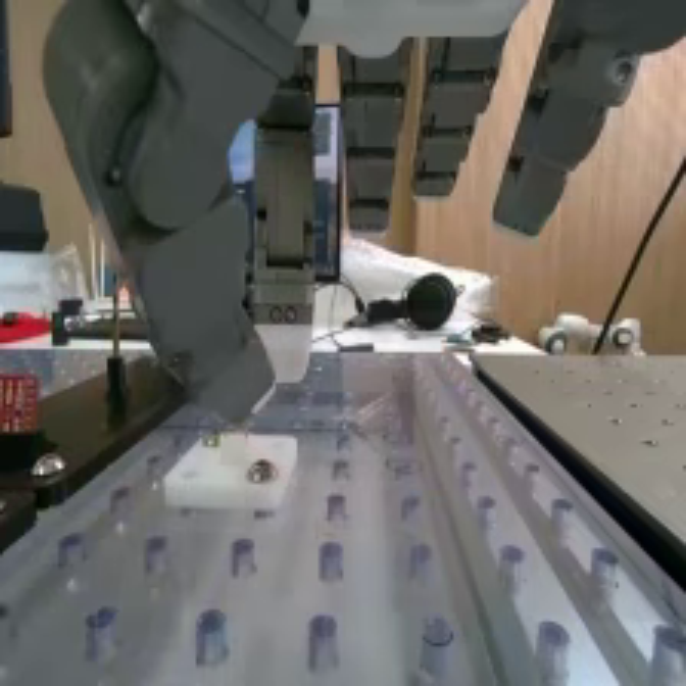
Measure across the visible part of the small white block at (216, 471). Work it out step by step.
Real span ≈ 4.1 cm
Edges: (169, 471), (292, 471)
Span in the image = 292 - 169 = 123 px
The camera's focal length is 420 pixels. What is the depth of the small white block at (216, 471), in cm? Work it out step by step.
Distance from the camera = focal length × real span / span in the image = 420 × 4.1 / 123 = 14.0 cm
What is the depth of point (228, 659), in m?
0.084
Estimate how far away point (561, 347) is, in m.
2.282
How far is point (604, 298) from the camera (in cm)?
259.4
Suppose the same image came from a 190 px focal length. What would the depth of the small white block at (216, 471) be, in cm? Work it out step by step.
Distance from the camera = focal length × real span / span in the image = 190 × 4.1 / 123 = 6.3 cm
